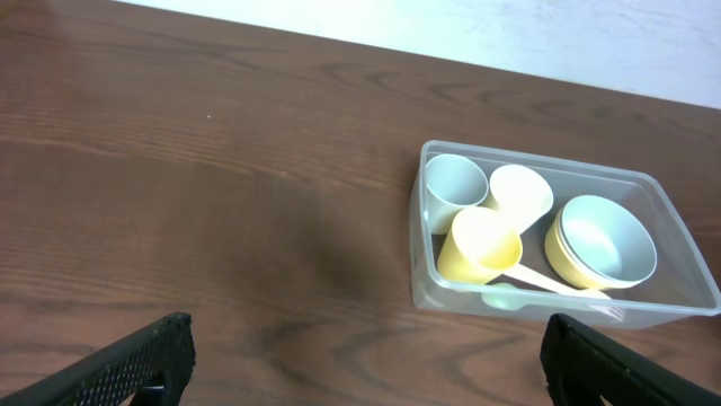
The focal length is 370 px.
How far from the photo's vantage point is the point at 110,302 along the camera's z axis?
0.368 metres

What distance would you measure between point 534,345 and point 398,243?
0.639ft

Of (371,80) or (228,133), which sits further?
(371,80)

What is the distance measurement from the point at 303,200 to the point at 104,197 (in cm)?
23.6

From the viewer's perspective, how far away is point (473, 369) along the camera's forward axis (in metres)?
0.390

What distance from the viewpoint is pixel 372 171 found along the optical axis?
1.710 ft

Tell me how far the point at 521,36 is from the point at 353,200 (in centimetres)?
45.7

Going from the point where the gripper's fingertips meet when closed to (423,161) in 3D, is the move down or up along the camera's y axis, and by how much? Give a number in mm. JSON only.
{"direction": "up", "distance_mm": 80}

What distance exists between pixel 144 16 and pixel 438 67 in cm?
53.7

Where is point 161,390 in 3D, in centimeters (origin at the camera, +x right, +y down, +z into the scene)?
(-4.7, 4.3, 8.4)

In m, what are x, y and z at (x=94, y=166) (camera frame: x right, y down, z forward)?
(-0.337, -0.046, 0.454)

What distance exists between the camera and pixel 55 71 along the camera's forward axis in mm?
534

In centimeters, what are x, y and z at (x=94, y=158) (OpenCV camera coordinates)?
(-34.2, -5.7, 46.0)

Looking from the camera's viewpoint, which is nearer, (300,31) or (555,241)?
(555,241)

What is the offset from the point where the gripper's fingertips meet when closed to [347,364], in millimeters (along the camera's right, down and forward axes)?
(-15, 131, 277)

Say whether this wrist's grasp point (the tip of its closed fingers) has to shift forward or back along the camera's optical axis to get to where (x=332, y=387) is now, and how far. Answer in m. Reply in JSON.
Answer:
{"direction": "forward", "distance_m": 0.262}

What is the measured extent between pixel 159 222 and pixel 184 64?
0.297 meters

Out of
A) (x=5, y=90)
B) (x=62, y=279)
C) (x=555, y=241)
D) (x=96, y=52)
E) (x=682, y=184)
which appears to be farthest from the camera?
(x=682, y=184)

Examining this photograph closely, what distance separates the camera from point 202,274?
1.312ft

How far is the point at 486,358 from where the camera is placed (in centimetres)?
39.8

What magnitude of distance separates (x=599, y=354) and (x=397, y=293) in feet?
1.179

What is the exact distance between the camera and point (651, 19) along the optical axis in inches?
24.67

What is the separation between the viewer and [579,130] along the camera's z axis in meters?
0.654

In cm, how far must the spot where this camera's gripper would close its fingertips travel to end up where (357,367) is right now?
30.7

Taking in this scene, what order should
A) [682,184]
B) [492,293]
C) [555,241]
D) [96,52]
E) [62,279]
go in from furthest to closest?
[682,184] → [96,52] → [555,241] → [62,279] → [492,293]

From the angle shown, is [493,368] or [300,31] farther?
[300,31]

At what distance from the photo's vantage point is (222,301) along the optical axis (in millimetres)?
387
